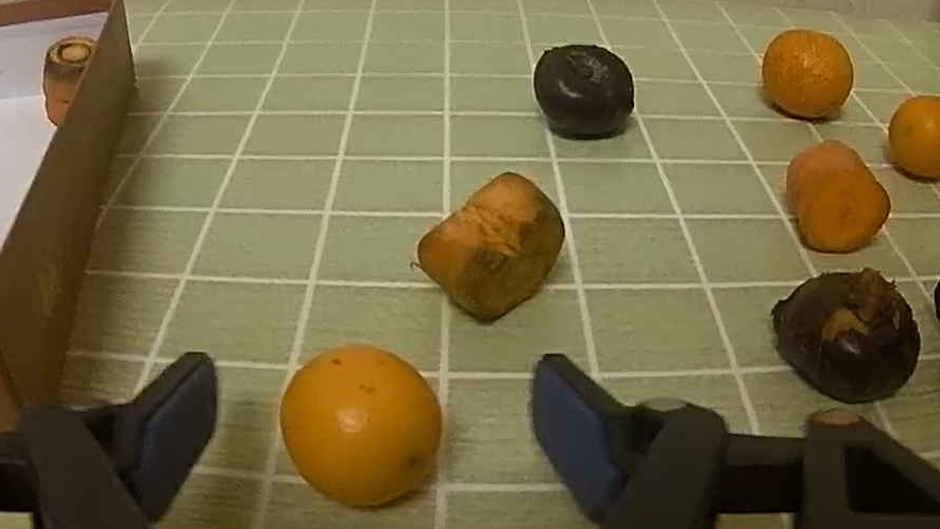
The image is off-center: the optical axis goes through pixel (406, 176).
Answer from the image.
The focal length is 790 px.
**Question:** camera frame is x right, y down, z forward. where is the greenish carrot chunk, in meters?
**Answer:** (0.027, 0.016, 0.194)

